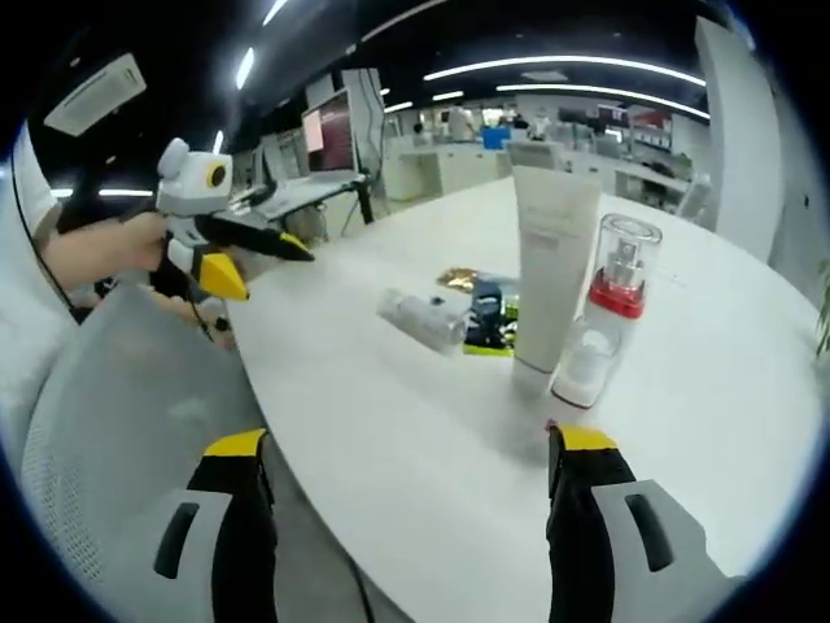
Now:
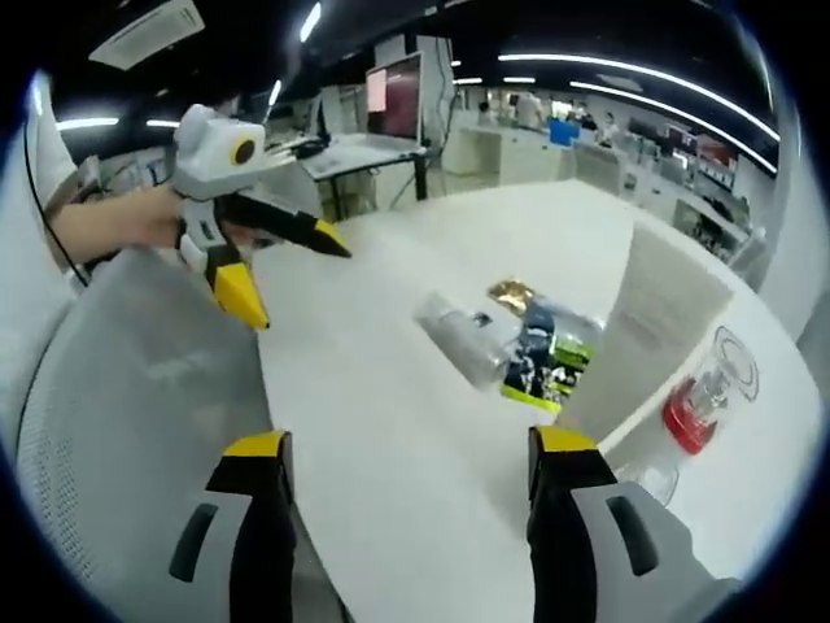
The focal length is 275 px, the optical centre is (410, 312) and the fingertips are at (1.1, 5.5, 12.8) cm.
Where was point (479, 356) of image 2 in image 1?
[437, 326]
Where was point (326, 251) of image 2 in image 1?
[292, 258]
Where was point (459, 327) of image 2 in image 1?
[415, 308]
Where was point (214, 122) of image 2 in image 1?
[191, 153]
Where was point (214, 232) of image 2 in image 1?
[198, 236]
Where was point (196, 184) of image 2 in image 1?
[179, 203]
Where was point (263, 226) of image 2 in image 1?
[236, 242]
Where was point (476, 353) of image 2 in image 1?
[434, 325]
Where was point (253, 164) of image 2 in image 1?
[224, 187]
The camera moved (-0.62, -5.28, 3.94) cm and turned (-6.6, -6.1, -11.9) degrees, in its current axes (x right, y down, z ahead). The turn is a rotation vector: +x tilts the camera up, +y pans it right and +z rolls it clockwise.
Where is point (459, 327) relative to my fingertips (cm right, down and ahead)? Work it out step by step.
Match in image 1: (415, 308)
Lens distortion: small
Without the rotation = (415, 308) rotated by (6.6, 6.1, 11.9) degrees = (448, 280)
Disparity in y = 280 − 327 = -47 px
Pixels from centre = 280 − 312 = -32 px
Depth = (focal length × move down − pixels from centre × move ahead) / disparity = (275 × (-5.28) − (-32) × 3.94) / (-47) = (-1452 − (-126.08)) / (-47) = -1325.92 / (-47) = 28.2 cm
Right of the camera = (x − centre x) × depth / focal length = (459 − 410) × 28.2 / 275 = 5.0 cm
Down from the camera = (y − centre y) × depth / focal length = (327 − 312) × 28.2 / 275 = 1.5 cm
Offset = (right, down, depth) − fingertips = (5.0, 1.5, 28.2) − (1.1, 5.5, 12.8) = (3.9, -4.0, 15.4) cm
Between the fingers? no
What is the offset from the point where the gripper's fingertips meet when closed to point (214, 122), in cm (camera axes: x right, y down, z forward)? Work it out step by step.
Match in image 1: (191, 153)
Lens distortion: too large to triangulate
Depth by eye ≈ 13.5 cm
Right of the camera ≈ -15.4 cm
Down from the camera ≈ -15.0 cm
Offset = (right, down, depth) − fingertips = (-15.4, -15.0, 13.5) − (1.1, 5.5, 12.8) = (-16.5, -20.5, 0.7) cm
Between the fingers? no
